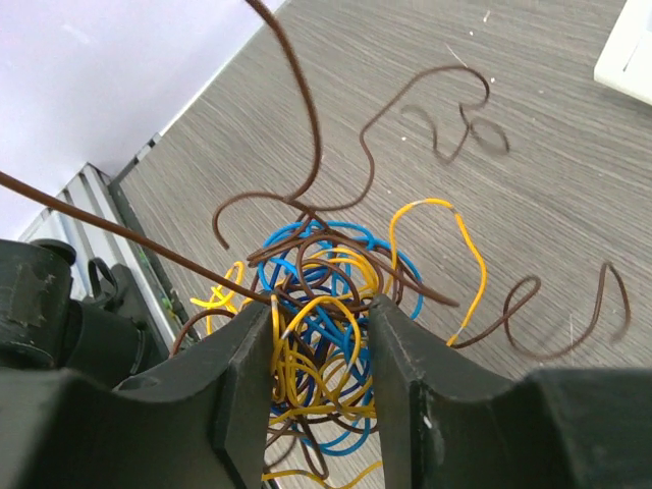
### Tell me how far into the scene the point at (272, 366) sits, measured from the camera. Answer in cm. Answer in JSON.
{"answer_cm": 12.3}

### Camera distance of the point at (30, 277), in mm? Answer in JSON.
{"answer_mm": 268}

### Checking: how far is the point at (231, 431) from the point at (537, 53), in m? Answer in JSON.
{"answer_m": 0.323}

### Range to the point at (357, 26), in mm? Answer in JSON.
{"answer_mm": 416}

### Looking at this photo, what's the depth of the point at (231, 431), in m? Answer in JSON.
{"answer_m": 0.075}

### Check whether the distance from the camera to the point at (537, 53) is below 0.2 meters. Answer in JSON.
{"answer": false}

